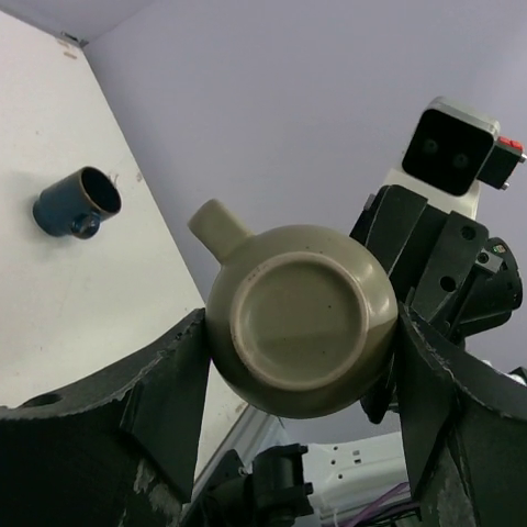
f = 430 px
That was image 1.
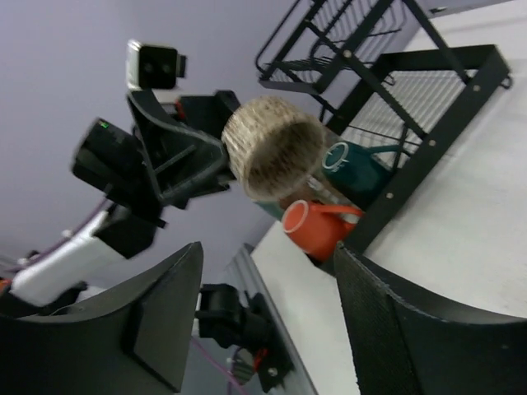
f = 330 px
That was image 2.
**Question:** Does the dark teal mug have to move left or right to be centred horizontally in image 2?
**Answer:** left

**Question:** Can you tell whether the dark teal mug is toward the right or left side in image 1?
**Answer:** left

